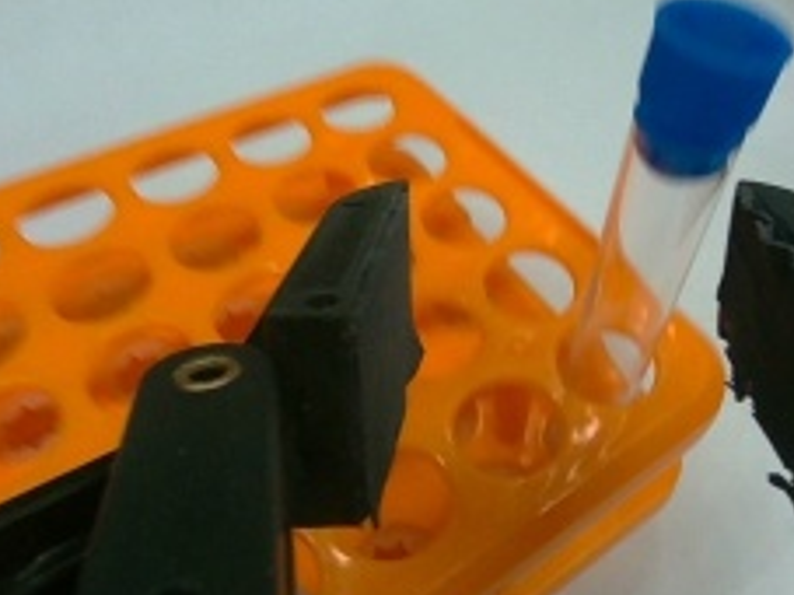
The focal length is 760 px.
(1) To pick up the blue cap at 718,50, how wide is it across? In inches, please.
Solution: 0.6 inches
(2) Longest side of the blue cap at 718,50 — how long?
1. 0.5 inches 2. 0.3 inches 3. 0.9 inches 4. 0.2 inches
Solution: 3.
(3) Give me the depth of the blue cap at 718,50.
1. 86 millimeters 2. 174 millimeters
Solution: 1.
